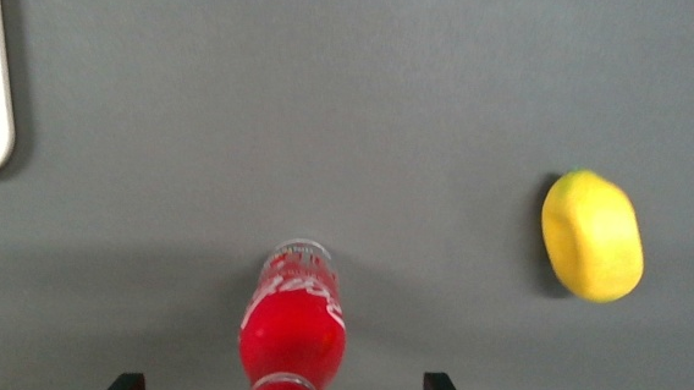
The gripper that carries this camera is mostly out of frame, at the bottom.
What is the vertical displacement of the red bottle from the gripper axis in the gripper's frame? Answer in m.

up by 0.002 meters

